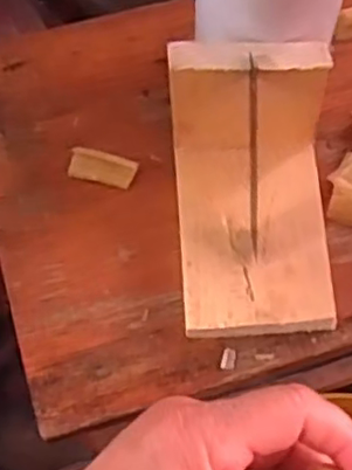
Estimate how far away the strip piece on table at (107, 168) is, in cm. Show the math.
Opposite edges: (69, 160), (135, 175)
Actual span ~ 3.8 cm
Apparent span = sqrt((135 - 69)**2 + (175 - 160)**2) = 68 px
Focal length ~ 730 px
Distance from the camera = focal length * actual span / apparent span = 730 * 3.8 / 68 = 40.8 cm
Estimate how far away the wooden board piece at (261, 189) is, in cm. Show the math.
Opposite edges: (250, 44), (254, 334)
Actual span ~ 14.2 cm
Apparent span = sqrt((254 - 250)**2 + (334 - 44)**2) = 290 px
Distance from the camera = focal length * actual span / apparent span = 730 * 14.2 / 290 = 35.7 cm
